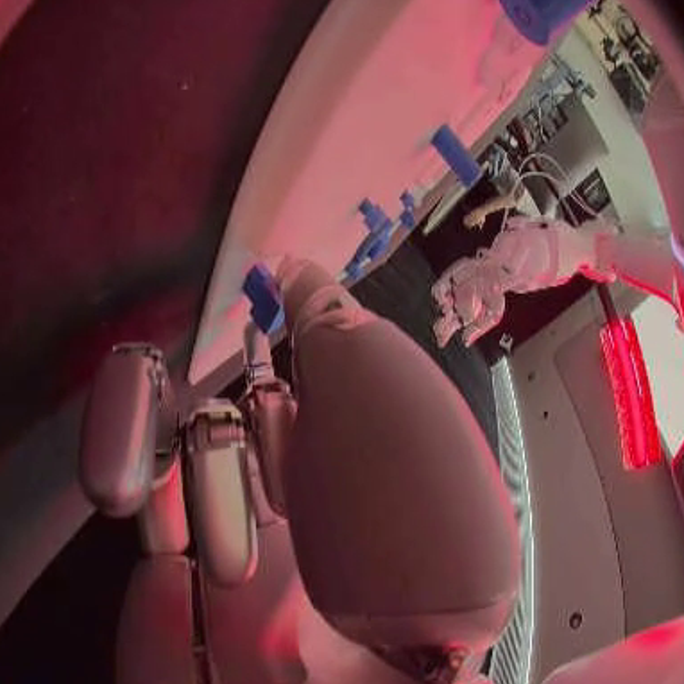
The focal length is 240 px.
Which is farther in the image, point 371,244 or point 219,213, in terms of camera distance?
point 371,244

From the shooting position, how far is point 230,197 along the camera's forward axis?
8.3 centimetres

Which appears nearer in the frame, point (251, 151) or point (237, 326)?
point (251, 151)

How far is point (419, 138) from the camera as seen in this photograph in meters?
0.125

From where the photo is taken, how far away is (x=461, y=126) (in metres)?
0.200

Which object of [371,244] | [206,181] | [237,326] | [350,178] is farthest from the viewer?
[371,244]

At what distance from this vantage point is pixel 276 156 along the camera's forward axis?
72 mm

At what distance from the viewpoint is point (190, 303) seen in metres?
0.106

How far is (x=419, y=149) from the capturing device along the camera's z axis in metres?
0.141

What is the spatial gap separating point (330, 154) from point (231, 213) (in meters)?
0.043

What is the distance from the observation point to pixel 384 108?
7.6 cm

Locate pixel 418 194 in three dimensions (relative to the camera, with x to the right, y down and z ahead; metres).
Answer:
(0.114, -0.176, 0.330)

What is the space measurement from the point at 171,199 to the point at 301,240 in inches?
2.70

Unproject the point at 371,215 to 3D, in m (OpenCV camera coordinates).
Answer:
(0.018, -0.060, 0.137)

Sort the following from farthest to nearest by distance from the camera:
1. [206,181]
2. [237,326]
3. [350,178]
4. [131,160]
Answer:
[237,326] > [350,178] > [206,181] > [131,160]

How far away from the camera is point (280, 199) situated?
0.259ft

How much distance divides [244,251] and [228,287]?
0.80 inches

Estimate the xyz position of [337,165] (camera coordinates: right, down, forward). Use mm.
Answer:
(-1, -56, 88)

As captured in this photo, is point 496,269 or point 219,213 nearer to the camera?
point 219,213

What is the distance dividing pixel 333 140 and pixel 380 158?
1.89 inches

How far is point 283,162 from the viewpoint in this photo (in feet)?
0.237

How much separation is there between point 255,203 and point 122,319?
0.214ft

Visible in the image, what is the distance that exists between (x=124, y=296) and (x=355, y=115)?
3.81 inches
